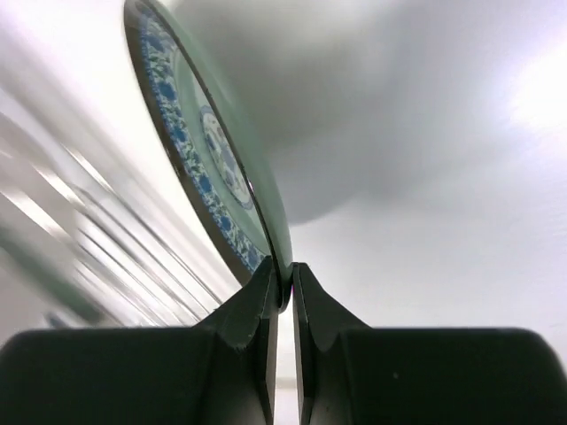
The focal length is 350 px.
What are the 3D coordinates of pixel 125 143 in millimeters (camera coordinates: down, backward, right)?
(-55, -261, -124)

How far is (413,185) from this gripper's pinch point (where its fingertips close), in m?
0.09

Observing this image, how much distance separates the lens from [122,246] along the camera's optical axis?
365 mm

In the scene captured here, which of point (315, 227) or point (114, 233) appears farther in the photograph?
point (114, 233)

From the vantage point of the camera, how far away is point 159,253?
346mm

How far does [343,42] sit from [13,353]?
0.546 feet

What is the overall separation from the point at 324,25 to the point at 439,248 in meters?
0.14

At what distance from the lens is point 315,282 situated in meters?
0.11

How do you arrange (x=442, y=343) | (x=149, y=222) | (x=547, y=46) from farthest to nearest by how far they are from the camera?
1. (x=149, y=222)
2. (x=547, y=46)
3. (x=442, y=343)

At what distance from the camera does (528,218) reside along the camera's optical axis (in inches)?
7.12

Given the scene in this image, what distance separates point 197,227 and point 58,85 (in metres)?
0.14

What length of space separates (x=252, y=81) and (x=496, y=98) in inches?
4.73

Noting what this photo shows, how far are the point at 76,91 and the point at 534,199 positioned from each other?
295 millimetres

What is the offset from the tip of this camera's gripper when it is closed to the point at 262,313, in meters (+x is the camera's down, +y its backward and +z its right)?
(0.003, 0.060, -0.004)

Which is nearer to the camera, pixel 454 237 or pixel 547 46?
pixel 547 46

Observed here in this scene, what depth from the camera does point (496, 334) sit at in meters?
0.03

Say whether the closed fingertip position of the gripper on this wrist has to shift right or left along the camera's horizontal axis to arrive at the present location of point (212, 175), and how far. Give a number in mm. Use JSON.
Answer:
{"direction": "left", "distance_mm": 41}

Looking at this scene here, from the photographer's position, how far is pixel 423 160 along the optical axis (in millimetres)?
183

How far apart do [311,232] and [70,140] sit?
21.3 cm

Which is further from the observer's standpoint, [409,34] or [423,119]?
[423,119]

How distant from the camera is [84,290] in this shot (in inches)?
19.53

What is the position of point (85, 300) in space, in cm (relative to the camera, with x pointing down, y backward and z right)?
(12.6, -52.0, -30.8)

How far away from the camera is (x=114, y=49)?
210mm

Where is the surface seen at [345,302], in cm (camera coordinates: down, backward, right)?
(7.0, -28.3, 4.5)

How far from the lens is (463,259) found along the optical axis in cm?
21.3

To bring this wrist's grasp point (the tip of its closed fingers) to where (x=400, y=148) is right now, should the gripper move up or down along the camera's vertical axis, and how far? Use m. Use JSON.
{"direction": "up", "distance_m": 0.058}

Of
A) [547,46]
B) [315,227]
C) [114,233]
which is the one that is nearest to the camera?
[547,46]
